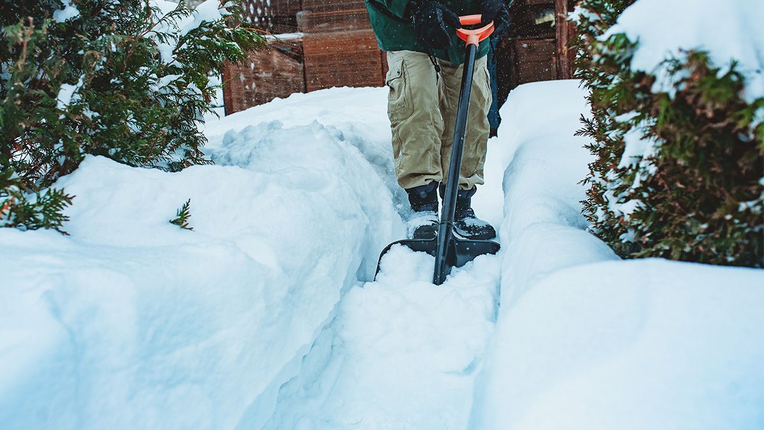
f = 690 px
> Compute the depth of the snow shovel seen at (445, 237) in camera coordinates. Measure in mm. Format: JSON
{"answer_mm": 2550}
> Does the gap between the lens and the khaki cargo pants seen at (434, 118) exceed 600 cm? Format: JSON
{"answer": false}
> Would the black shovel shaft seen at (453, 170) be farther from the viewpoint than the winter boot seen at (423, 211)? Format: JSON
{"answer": false}
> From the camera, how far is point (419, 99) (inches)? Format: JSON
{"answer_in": 111.5}
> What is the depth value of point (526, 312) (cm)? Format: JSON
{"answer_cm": 162.2}
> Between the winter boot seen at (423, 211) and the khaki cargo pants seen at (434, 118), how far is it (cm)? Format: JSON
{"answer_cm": 42.6}
